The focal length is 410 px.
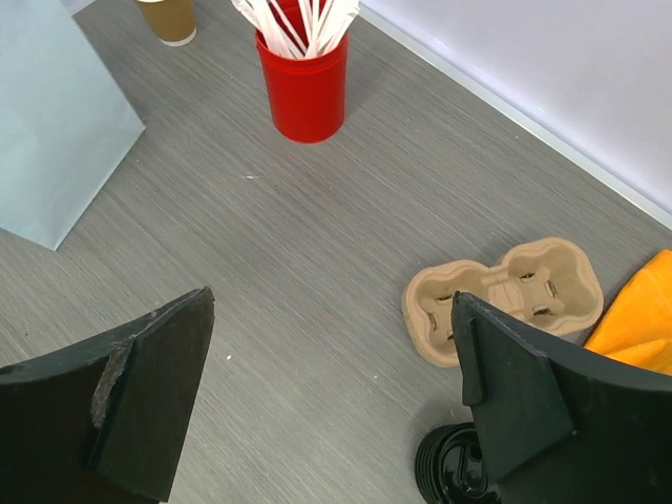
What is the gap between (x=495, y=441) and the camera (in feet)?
0.352

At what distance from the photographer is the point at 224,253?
52.7cm

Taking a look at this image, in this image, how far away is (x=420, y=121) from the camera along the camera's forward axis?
1.967 feet

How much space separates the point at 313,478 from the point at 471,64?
608 mm

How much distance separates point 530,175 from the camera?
572mm

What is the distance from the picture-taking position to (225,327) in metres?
0.495

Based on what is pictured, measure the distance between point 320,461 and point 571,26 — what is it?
0.586 meters

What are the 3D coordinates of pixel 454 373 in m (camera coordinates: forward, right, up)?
(0.481, 0.137, -0.143)

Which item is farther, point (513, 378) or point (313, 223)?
point (313, 223)

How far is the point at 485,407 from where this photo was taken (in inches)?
4.49

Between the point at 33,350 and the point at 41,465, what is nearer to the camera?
the point at 41,465

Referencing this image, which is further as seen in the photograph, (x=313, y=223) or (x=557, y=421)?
(x=313, y=223)

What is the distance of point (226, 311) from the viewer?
50.2 centimetres

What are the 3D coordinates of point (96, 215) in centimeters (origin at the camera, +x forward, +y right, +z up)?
(54.1, -32.0, 4.7)

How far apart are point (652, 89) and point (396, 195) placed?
1.057 ft

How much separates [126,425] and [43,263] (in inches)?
21.29

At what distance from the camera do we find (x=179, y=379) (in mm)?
118

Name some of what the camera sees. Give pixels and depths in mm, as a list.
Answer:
- bag [53, 117]: 442 mm
- moulded cup carrier [504, 297]: 441 mm
